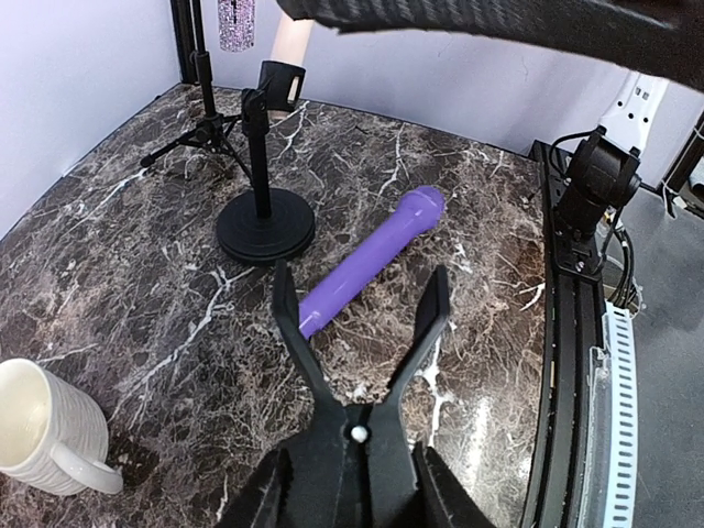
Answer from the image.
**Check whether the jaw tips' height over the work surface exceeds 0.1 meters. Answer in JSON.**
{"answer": true}

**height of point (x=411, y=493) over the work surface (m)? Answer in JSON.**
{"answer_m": 0.221}

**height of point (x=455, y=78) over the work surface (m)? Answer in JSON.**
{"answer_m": 0.069}

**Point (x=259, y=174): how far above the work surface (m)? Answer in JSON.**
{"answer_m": 0.080}

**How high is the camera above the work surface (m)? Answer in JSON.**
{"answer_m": 0.309}

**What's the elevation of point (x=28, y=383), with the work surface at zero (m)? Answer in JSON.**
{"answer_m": 0.062}

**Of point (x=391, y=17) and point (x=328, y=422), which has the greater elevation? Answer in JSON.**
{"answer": "point (x=391, y=17)"}

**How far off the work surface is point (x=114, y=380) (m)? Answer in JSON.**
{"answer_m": 0.000}

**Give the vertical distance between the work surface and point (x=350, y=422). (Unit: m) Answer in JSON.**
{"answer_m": 0.215}

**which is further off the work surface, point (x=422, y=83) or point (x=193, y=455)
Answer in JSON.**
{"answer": "point (x=422, y=83)"}

